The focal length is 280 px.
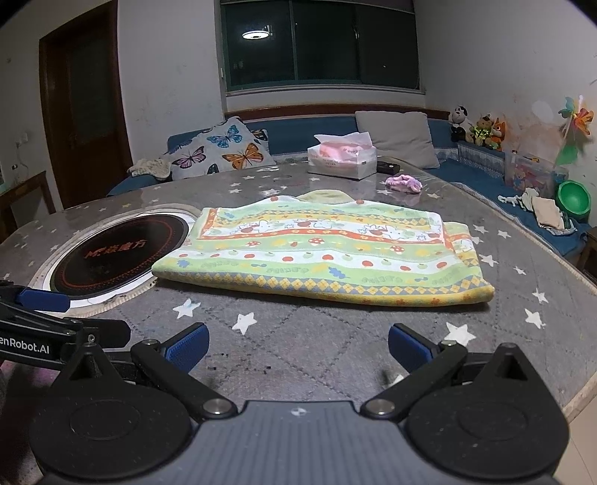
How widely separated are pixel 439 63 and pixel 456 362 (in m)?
3.07

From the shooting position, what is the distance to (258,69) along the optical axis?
2196 millimetres

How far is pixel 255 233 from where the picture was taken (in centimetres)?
30.0

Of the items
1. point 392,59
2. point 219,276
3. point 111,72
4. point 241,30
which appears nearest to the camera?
point 219,276

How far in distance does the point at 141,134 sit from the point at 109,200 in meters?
1.60

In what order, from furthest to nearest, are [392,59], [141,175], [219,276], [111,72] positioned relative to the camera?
1. [392,59]
2. [111,72]
3. [141,175]
4. [219,276]

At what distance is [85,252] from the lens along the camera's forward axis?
35.1 centimetres

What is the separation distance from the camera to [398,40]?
216.6 cm

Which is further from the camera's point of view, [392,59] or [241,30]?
[392,59]

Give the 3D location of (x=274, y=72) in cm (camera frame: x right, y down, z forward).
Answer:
(-22.3, -180.4, 224.6)

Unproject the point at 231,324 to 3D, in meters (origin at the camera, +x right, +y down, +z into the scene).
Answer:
(-0.053, 0.052, 0.212)

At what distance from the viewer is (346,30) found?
209.0cm

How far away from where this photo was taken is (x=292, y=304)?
227mm

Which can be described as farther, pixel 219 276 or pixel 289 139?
pixel 289 139

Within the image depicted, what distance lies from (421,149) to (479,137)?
553 mm

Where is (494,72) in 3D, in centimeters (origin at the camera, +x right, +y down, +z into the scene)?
(153.9, -146.1, 138.2)

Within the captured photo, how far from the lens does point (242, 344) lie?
19.2cm

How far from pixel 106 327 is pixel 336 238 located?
0.21 metres

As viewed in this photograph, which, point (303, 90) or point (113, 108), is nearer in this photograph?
point (113, 108)

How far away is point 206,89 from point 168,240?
74.04 inches

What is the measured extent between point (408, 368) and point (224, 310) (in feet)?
0.52

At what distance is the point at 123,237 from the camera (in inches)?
15.07

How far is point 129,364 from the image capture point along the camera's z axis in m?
0.08
